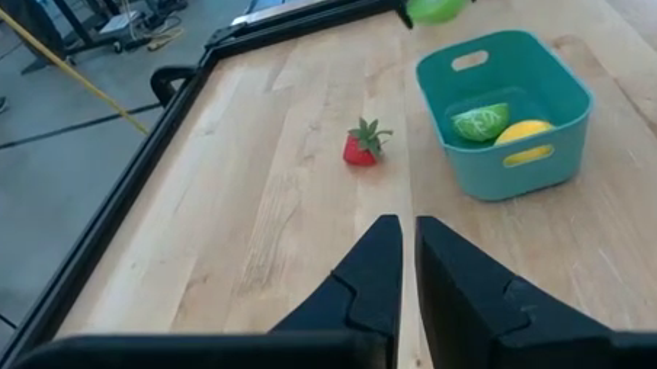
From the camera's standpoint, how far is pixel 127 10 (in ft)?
12.752

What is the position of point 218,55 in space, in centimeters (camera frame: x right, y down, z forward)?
(-17.1, -20.3, 74.8)

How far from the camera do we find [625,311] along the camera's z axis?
0.801 ft

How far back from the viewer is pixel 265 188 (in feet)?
1.485

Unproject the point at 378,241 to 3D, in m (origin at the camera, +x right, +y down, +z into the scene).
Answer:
(0.010, 0.011, 0.091)

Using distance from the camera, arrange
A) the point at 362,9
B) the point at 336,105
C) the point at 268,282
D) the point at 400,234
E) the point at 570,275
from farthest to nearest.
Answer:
1. the point at 362,9
2. the point at 336,105
3. the point at 268,282
4. the point at 570,275
5. the point at 400,234

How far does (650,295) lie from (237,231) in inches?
12.18

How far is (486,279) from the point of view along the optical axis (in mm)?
72

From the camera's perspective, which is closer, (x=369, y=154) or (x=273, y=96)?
(x=369, y=154)

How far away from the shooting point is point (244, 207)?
1.452ft

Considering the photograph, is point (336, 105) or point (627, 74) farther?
point (336, 105)

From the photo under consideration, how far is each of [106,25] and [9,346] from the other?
13.395 ft

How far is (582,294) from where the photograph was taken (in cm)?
26.1

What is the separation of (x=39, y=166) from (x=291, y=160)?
2.772 meters

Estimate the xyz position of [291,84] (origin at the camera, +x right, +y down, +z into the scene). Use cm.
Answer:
(-4.6, -12.6, 59.6)

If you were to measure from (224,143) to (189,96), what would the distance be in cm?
15.7

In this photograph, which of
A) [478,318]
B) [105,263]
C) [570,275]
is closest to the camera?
[478,318]

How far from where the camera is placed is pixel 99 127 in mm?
2907

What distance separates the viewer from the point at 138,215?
0.497 m

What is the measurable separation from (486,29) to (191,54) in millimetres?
3055

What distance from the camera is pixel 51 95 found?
371.6cm

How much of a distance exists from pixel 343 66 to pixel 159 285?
0.333m

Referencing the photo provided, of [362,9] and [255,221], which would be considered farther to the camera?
[362,9]
